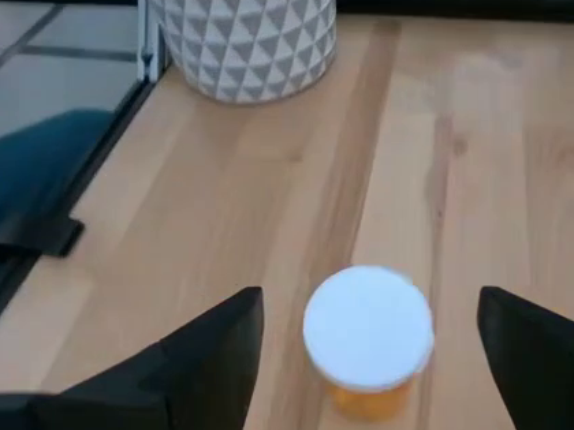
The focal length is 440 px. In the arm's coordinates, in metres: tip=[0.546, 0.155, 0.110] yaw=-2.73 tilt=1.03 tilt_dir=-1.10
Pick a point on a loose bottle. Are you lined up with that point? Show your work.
Loose bottle: at (365, 341)
Spot straight below the gripper: (373, 368)
Offset right in the image ≈ -0.003 m
Offset up in the image ≈ 0.009 m
Image right, in the arm's axes = (cos(yaw), sin(yaw)) = (cos(-2.73), sin(-2.73)) = (-0.916, -0.400)
Image up, in the arm's axes = (-sin(yaw), cos(yaw)) = (0.400, -0.916)
Move = offset right × image right + offset up × image up = -0.003 × (-0.916, -0.400) + 0.009 × (0.400, -0.916) = (0.006, -0.007) m
Goal = tip + move = (0.546, 0.155) + (0.006, -0.007) = (0.552, 0.148) m
Length of the move = √(0.006² + (-0.007)²) = 0.009 m
Lined up (within 0.02 m)? 0.009 < 0.02, so yes
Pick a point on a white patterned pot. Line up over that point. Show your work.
White patterned pot: at (241, 34)
Spot straight below the gripper: (373, 368)
Offset right in the image ≈ -0.068 m
Offset up in the image ≈ 0.214 m
Image right, in the arm's axes = (cos(yaw), sin(yaw)) = (cos(-2.73), sin(-2.73)) = (-0.916, -0.400)
Image up, in the arm's axes = (-sin(yaw), cos(yaw)) = (0.400, -0.916)
Move = offset right × image right + offset up × image up = -0.068 × (-0.916, -0.400) + 0.214 × (0.400, -0.916) = (0.148, -0.169) m
Goal = tip + move = (0.546, 0.155) + (0.148, -0.169) = (0.694, -0.014) m
Length of the move = √(0.148² + (-0.169)²) = 0.225 m
Lined up already (within 0.02 m)? 0.225 ≥ 0.02, so no
